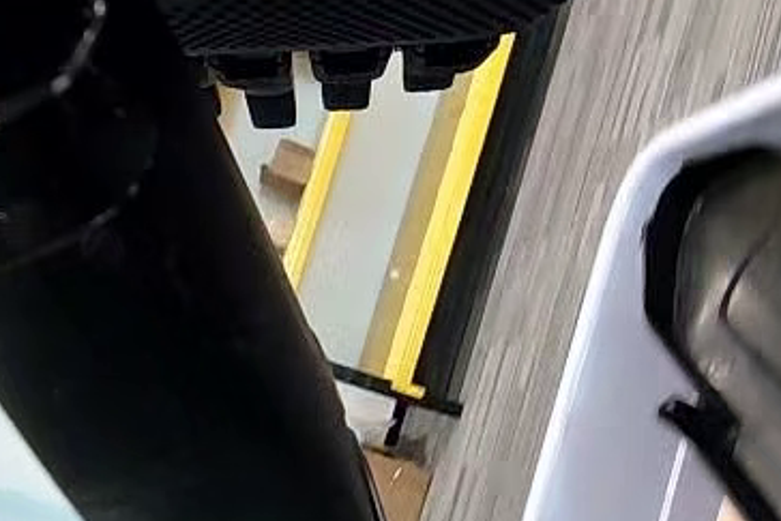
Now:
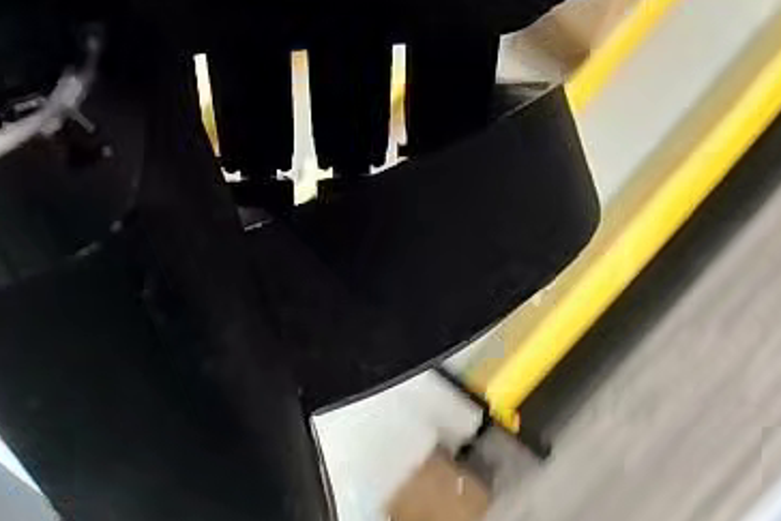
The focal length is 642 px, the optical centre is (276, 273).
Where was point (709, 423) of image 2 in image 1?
[565, 319]
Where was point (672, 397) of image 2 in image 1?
[532, 312]
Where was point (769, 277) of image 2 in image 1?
[561, 183]
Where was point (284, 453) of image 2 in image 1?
on the gripper
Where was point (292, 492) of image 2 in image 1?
on the gripper
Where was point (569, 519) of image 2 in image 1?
[496, 455]
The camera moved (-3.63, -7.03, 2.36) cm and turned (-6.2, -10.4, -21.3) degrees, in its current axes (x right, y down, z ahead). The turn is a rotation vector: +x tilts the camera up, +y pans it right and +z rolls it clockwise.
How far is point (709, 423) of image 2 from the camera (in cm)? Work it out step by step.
In image 1: (565, 319)
Lens distortion: small
With the camera's turn undone = (565, 319) rotated by (6.2, 10.4, 21.3) degrees = (684, 386)
Disparity in y = 386 - 423 = -37 px
Pixels from centre = 386 - 273 = 113 px
Depth = (focal length * move down - pixels from centre * move ahead) / disparity = (642 * (-7.03) - 113 * 2.36) / (-37) = (-4513.26 - 266.68) / (-37) = -4779.94 / (-37) = 129.2 cm
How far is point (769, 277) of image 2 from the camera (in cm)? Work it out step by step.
In image 1: (561, 183)
Lens distortion: small
With the camera's turn undone = (561, 183) rotated by (6.2, 10.4, 21.3) degrees = (746, 246)
Disparity in y = 246 - 277 = -31 px
Pixels from centre = 246 - 273 = -27 px
Depth = (focal length * move down - pixels from centre * move ahead) / disparity = (642 * (-7.03) - (-27) * 2.36) / (-31) = (-4513.26 - (-63.72)) / (-31) = -4449.54 / (-31) = 143.5 cm
